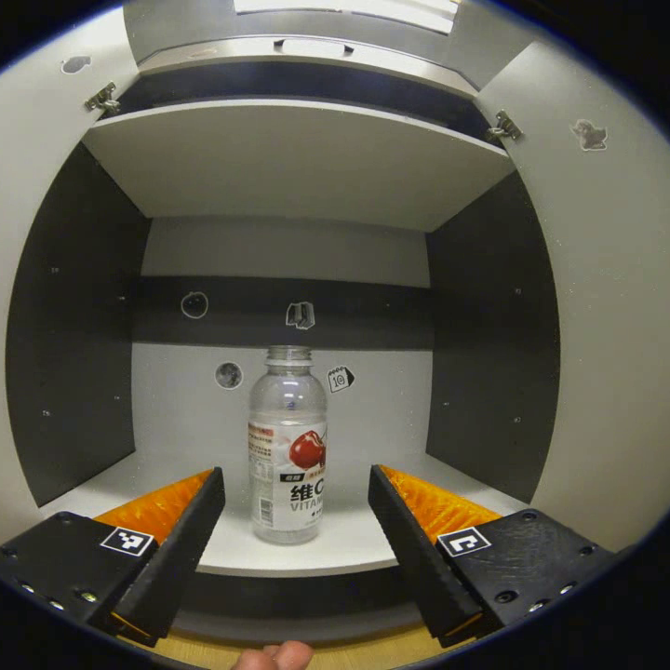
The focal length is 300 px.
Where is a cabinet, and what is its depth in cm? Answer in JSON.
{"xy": [301, 157], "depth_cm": 26.7}
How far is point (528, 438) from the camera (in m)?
0.217
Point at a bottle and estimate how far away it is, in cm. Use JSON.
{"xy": [288, 447], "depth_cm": 18.7}
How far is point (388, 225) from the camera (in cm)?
42.9
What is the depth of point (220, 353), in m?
0.401
